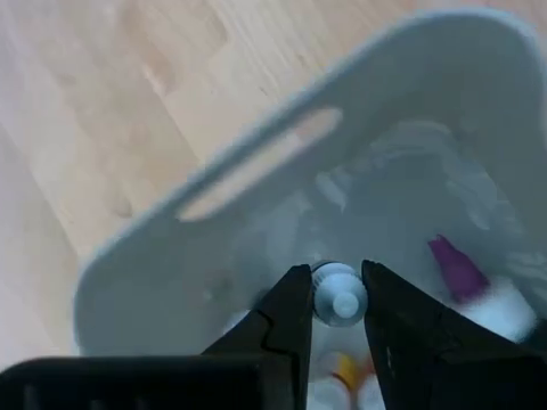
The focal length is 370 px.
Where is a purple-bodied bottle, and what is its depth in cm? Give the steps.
Position in the image: (467, 279)
Opposite edges: (442, 276), (468, 258)
Size in the image = √((468 − 442)² + (276 − 258)²) = 32 px
True size ≈ 1.2 cm
Depth = focal length × true size / size in the image = 370 × 1.2 / 32 = 13.9 cm
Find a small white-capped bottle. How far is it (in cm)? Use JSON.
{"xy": [339, 293], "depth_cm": 9.0}
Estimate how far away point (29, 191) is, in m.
0.210
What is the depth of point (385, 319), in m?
0.081
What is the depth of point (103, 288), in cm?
11.3
